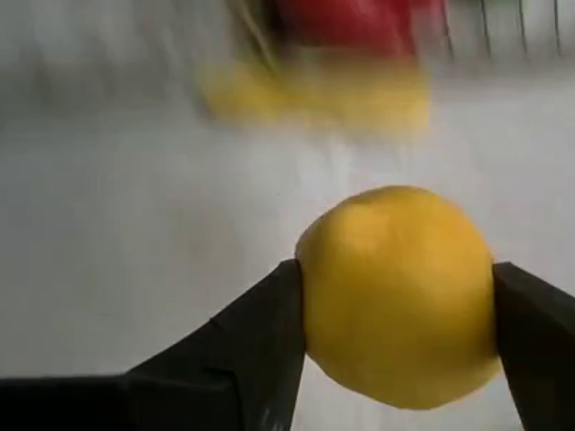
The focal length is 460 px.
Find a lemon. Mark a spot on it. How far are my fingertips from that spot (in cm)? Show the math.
Where the fingertips would meet: at (399, 282), depth ≈ 10.9 cm
Lemon: at (397, 296), depth ≈ 9.5 cm
Ahead = object depth - fingertip depth = 9.5 - 10.9 = -1.4 cm
Right of the fingertips ≈ -0.2 cm
Down from the fingertips ≈ 0.1 cm
Straight-line distance = √(ahead² + right² + down²) = √((-1.4)² + (-0.2)² + 0.1²) = 1.4 cm
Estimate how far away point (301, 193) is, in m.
0.268
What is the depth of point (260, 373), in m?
0.070
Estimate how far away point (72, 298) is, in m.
0.235
